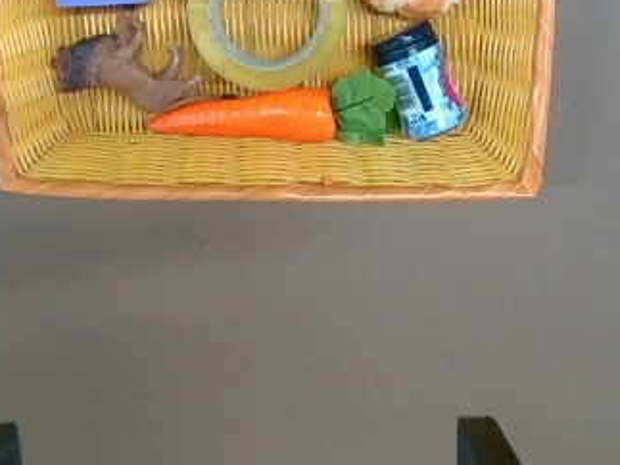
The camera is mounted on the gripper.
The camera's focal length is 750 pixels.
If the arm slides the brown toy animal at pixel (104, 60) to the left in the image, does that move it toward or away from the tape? Away from.
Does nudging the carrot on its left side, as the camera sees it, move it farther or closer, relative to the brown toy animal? Farther.
